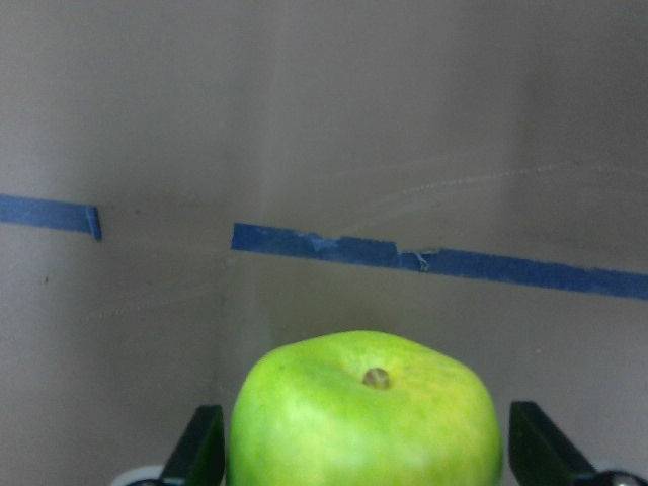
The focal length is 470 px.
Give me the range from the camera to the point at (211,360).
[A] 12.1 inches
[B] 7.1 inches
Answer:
B
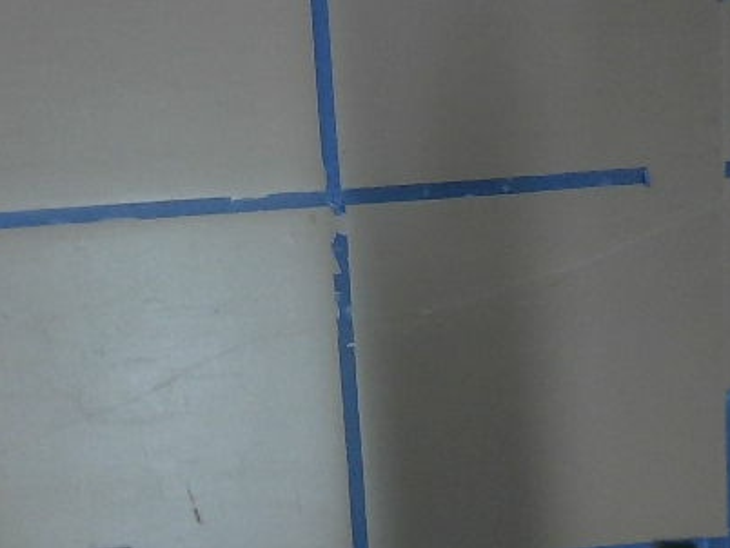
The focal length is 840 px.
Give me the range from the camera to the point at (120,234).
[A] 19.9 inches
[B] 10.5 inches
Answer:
A
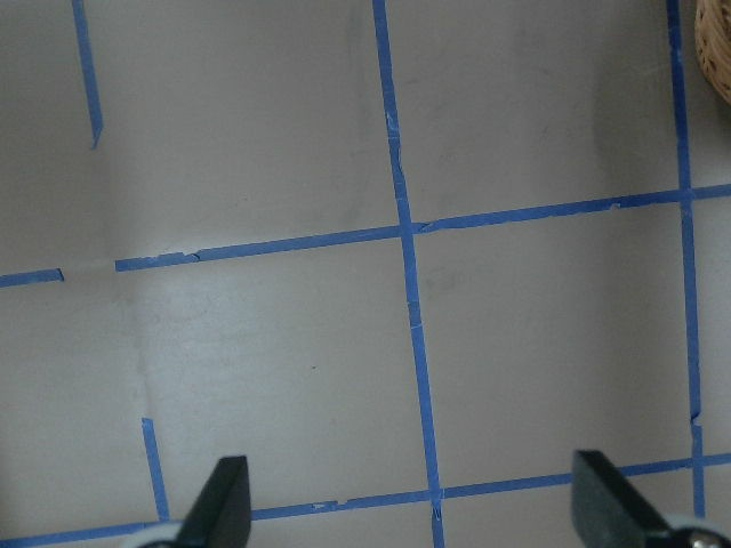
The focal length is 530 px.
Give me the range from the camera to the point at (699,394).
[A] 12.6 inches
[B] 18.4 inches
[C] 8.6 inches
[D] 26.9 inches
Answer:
B
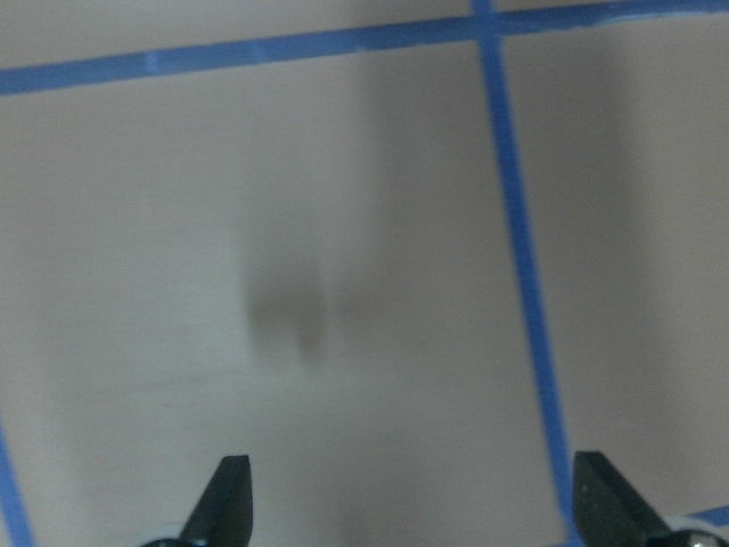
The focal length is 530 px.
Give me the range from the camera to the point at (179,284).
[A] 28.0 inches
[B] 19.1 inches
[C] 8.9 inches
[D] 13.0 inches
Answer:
C
